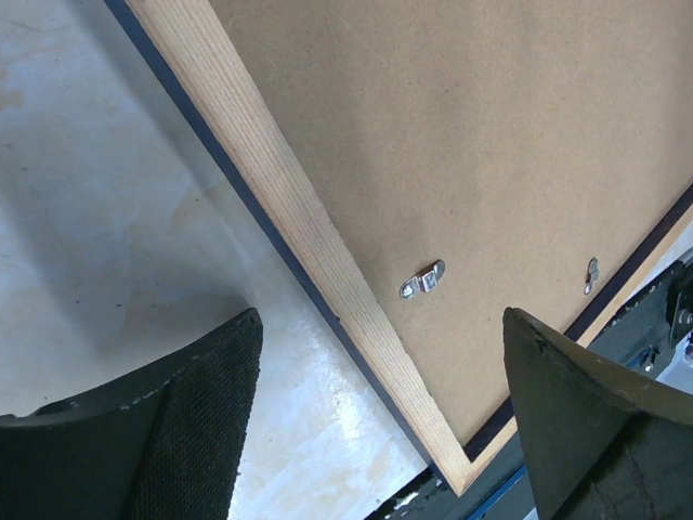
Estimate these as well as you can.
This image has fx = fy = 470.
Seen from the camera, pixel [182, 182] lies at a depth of 12.8 cm.
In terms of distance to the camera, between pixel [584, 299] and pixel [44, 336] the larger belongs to pixel [584, 299].
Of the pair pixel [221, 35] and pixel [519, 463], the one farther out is pixel [519, 463].
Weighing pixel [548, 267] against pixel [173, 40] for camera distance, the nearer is pixel [173, 40].
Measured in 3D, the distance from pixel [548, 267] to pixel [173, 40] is 20.4 cm.
